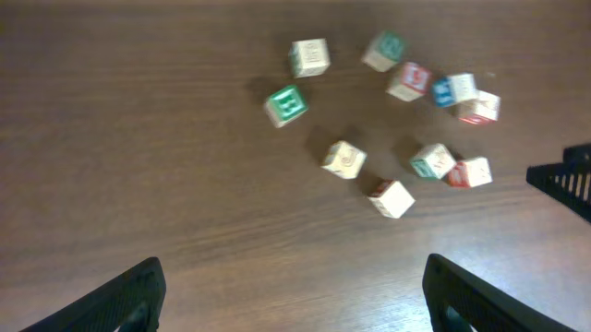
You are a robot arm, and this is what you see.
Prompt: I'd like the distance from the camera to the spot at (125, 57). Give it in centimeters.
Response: 31.0 centimeters.

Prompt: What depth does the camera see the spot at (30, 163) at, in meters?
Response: Depth: 0.284 meters.

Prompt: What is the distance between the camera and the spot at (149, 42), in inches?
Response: Close to 12.4 inches.

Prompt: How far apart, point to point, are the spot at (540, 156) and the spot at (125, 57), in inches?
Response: About 21.0 inches.

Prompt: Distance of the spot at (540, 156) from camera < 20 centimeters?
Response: nope

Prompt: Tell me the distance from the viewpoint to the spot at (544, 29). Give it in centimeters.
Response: About 42.9 centimeters.

